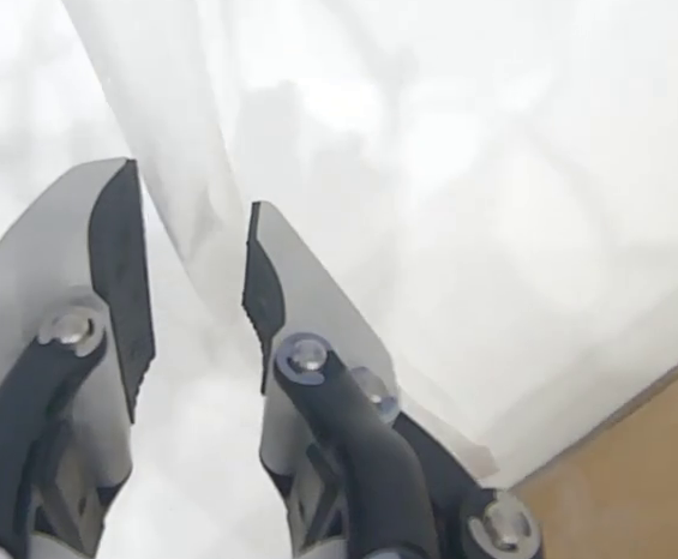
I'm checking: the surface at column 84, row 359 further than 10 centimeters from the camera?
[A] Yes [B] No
[B]

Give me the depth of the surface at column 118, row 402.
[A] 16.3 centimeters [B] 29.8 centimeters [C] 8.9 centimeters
[C]

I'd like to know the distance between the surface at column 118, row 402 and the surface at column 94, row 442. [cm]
0.7 centimeters.

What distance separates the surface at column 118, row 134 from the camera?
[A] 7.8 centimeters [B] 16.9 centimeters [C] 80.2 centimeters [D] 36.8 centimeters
[B]

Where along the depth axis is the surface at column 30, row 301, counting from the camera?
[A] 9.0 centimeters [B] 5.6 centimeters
[A]

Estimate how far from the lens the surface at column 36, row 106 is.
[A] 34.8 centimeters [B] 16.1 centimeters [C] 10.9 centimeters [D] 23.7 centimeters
[B]

